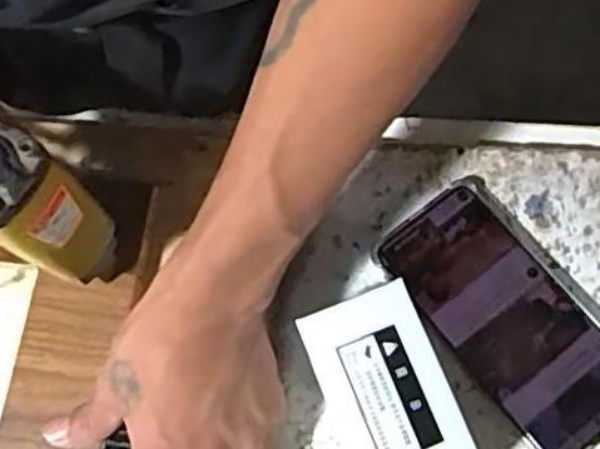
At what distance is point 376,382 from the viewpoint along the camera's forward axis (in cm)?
38.3

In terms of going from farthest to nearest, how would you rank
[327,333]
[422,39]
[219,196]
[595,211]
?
[595,211] > [327,333] > [219,196] > [422,39]

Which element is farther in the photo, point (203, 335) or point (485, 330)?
point (485, 330)

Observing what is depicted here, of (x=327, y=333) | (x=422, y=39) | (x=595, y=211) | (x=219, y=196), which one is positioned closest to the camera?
(x=422, y=39)

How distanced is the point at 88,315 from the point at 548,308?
269mm

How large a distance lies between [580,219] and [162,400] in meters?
0.27

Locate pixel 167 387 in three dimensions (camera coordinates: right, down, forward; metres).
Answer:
(-0.062, 0.077, 0.365)

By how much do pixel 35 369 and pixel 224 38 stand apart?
219 millimetres

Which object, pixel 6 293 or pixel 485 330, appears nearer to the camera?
pixel 485 330

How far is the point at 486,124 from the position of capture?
0.50 meters

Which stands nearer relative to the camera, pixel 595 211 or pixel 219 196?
pixel 219 196

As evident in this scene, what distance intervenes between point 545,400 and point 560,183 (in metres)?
0.14

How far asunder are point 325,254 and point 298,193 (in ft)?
0.42

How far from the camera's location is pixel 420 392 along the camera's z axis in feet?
1.25

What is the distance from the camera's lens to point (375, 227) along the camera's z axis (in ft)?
1.53

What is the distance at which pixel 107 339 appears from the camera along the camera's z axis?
0.45m

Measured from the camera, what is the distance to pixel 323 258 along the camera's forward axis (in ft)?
1.53

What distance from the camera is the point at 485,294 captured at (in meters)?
0.43

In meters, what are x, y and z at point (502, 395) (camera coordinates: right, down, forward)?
(0.113, 0.095, 0.412)

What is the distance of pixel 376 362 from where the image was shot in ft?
1.27

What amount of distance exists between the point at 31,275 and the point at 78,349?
65 millimetres

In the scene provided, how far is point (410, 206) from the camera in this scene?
46.3 cm

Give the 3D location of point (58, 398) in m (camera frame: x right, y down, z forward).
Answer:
(-0.135, 0.098, 0.441)
